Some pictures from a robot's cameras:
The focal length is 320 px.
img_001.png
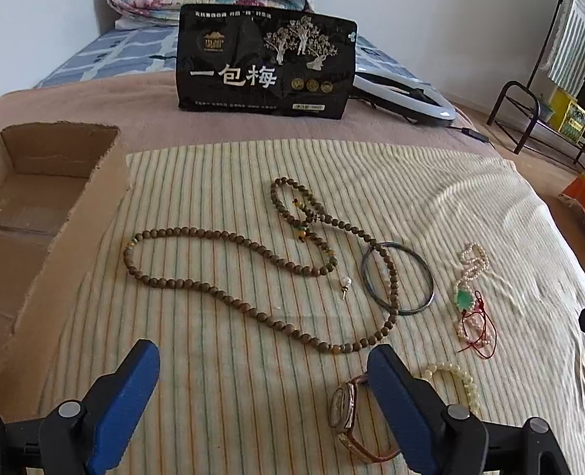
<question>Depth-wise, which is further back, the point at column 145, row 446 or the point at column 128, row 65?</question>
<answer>The point at column 128, row 65</answer>
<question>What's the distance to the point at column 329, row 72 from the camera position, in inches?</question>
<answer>15.1 in</answer>
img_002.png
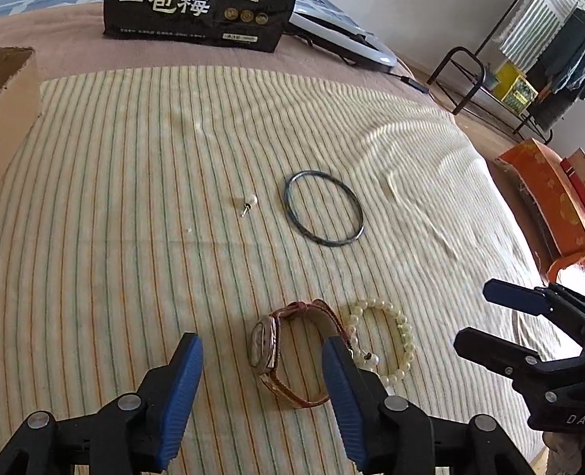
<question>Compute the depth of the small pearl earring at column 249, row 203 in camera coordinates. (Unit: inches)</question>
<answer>8.4 in</answer>
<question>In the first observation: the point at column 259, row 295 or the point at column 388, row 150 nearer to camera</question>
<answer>The point at column 259, row 295</answer>
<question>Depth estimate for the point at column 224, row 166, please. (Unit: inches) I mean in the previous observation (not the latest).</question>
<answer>12.1 in</answer>
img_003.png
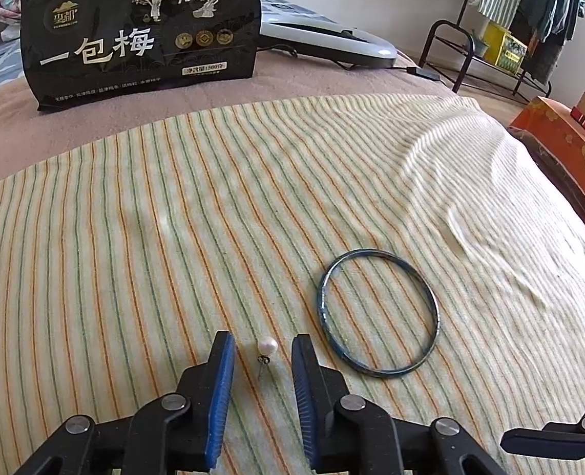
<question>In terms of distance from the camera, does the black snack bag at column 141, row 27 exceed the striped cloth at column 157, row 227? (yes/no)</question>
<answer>Yes</answer>
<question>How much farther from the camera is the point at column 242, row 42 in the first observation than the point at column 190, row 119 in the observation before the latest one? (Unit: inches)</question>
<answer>4.0 in</answer>
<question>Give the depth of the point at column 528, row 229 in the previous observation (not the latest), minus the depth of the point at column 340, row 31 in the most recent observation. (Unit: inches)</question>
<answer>31.1 in</answer>
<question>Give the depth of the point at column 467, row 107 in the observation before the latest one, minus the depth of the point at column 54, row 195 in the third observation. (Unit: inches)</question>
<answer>64.7 in</answer>
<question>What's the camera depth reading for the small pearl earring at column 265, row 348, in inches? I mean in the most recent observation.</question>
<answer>4.9 in</answer>
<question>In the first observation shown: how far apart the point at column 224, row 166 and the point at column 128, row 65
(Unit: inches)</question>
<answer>17.8 in</answer>
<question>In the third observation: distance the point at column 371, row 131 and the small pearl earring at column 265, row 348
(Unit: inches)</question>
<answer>8.2 in</answer>
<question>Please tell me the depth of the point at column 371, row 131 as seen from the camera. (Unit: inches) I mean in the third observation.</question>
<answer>10.2 in</answer>
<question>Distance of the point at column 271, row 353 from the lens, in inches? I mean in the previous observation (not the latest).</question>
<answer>5.8 in</answer>
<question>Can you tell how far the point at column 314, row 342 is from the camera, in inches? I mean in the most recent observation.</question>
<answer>5.3 in</answer>
